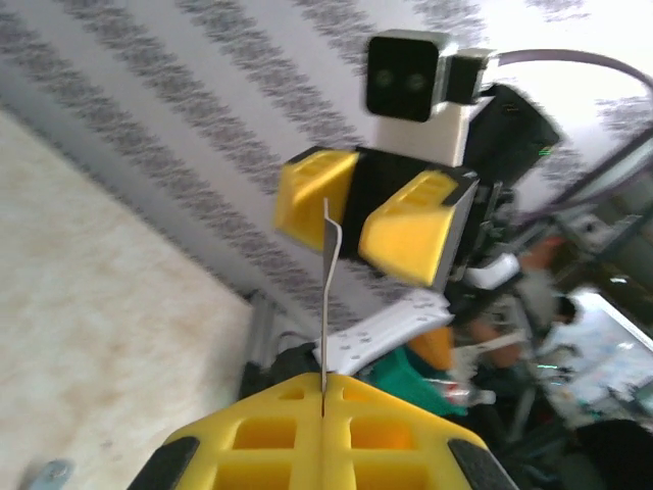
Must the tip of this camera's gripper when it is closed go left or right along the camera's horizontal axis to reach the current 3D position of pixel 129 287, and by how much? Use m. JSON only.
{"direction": "left", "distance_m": 0.278}

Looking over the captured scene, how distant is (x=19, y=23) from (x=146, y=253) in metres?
0.425

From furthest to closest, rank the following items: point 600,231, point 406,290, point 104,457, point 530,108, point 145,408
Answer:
point 406,290 → point 600,231 → point 145,408 → point 104,457 → point 530,108

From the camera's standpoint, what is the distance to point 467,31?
65.4 cm

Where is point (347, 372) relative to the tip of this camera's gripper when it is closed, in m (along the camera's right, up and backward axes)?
(0.035, -0.124, -0.421)

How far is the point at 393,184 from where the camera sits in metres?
0.228

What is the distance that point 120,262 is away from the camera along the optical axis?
601 mm

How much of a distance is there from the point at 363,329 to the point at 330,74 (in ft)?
1.416

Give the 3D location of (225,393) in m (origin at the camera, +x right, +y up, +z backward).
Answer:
(-0.138, -0.213, -0.587)

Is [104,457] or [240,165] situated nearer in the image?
[104,457]

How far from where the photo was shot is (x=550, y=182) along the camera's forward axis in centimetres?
74.3

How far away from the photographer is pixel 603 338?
219.2 cm

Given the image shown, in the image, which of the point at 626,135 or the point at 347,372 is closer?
the point at 347,372

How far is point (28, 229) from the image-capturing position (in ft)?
1.687

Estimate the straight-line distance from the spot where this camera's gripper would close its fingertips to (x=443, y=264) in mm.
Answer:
107

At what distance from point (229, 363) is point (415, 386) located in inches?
18.27

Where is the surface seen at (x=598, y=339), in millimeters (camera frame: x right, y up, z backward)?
(1541, -503, -2195)

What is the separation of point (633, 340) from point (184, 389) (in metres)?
2.528

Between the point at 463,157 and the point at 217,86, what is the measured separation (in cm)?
54.3

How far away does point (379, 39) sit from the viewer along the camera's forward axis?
20.6cm

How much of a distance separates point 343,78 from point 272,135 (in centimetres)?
15.8

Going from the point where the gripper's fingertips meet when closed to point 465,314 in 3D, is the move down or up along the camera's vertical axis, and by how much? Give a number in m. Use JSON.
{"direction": "down", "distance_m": 0.059}

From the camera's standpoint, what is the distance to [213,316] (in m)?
0.686

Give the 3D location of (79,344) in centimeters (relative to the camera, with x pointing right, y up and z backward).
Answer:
(-27.9, -11.1, -46.0)

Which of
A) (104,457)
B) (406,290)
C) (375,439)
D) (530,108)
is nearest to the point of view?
(375,439)

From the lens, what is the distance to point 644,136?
0.703 meters

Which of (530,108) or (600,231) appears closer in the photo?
(530,108)
